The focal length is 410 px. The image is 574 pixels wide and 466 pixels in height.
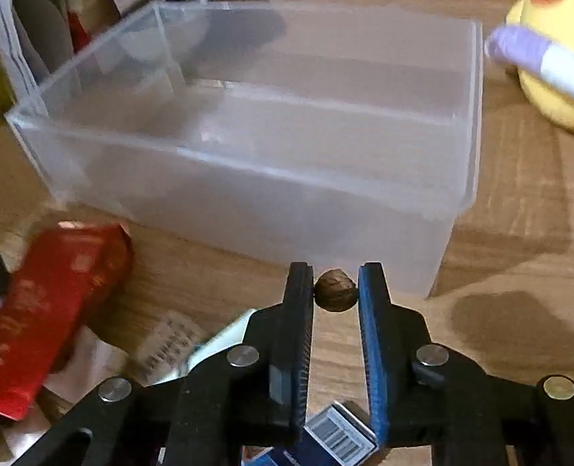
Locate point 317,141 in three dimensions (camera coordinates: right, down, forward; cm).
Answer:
(2.0, -6.1, 27.0)

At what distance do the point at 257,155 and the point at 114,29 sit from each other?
0.150 meters

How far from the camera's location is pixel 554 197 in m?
0.210

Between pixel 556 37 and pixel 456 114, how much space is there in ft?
0.304

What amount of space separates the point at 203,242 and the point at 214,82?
16.7 cm

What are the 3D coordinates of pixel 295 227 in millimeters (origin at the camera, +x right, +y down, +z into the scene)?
(4, -2, 175)

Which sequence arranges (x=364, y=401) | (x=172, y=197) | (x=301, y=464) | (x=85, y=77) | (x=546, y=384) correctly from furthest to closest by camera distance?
1. (x=85, y=77)
2. (x=172, y=197)
3. (x=364, y=401)
4. (x=301, y=464)
5. (x=546, y=384)

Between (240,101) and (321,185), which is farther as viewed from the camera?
(240,101)

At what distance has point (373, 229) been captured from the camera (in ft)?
0.514

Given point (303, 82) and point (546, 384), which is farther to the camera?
point (303, 82)

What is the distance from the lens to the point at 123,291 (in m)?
0.214

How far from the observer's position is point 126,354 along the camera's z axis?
16.6 centimetres

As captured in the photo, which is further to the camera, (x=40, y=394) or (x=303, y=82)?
(x=303, y=82)

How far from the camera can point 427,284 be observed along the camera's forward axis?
176 millimetres

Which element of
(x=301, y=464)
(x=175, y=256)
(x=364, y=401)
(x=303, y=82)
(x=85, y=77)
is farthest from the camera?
(x=303, y=82)

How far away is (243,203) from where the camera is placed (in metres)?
0.176

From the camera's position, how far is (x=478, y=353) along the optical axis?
0.540 ft

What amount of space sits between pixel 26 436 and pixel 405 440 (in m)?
0.184

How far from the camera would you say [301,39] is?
26.8 centimetres

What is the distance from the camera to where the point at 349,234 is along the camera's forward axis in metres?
0.165

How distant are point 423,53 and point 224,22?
0.489ft

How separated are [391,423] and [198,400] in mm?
34

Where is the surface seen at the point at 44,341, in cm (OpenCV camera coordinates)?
(-10.5, 5.0, 15.2)
